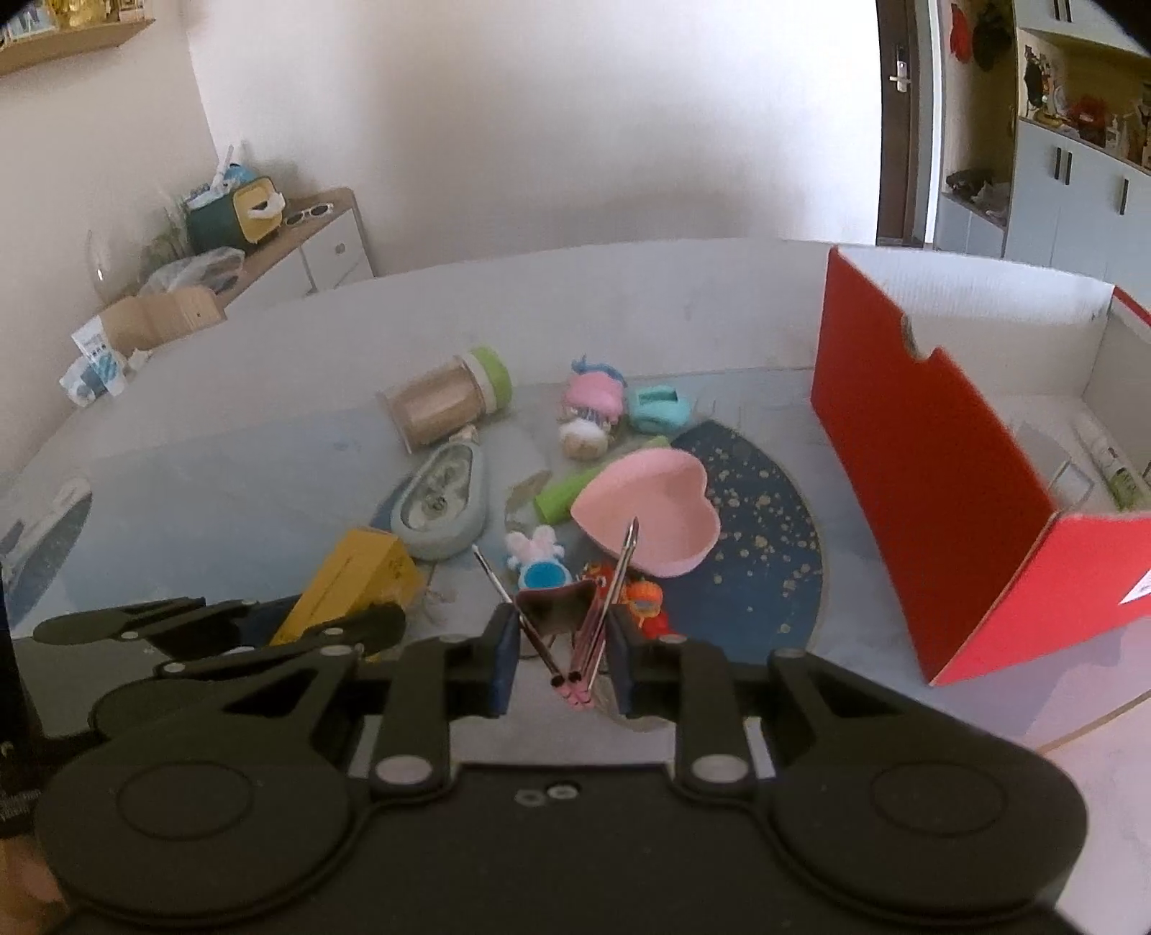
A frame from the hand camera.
Input: The small figurine located at (593, 397): how wide?
Output: 0.034 m
Input: What depth does the camera see the small figurine located at (593, 397) at?
Output: 0.302 m
Input: Looking at this picture, how long is the jar located at (469, 388)?
Output: 0.074 m
